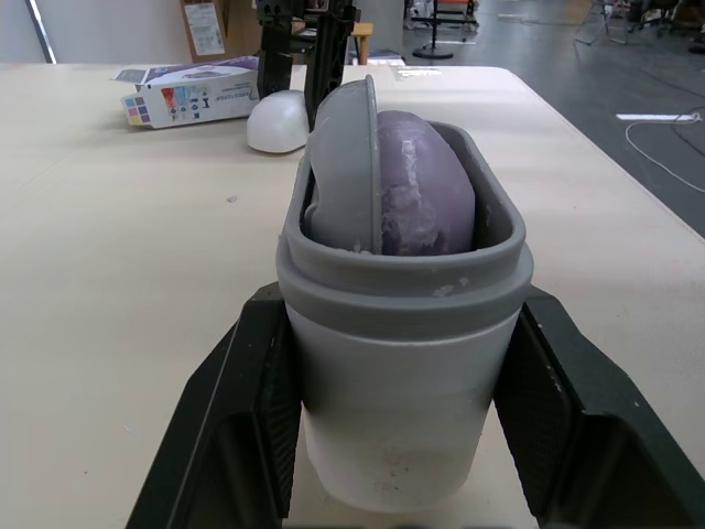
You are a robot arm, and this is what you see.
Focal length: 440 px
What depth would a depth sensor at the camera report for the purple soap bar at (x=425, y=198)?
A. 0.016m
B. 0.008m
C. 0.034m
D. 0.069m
D.
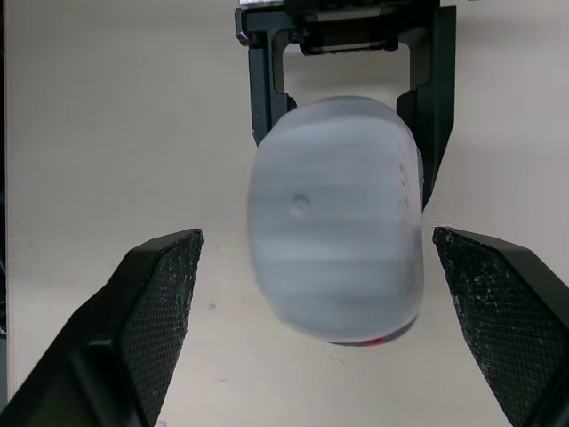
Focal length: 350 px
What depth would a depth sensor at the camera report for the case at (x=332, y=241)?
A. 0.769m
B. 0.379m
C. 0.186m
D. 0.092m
D.
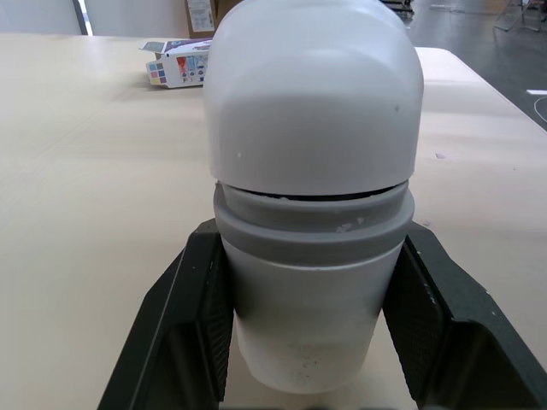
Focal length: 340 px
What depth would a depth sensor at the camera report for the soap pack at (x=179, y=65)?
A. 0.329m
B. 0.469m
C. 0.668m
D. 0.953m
A.
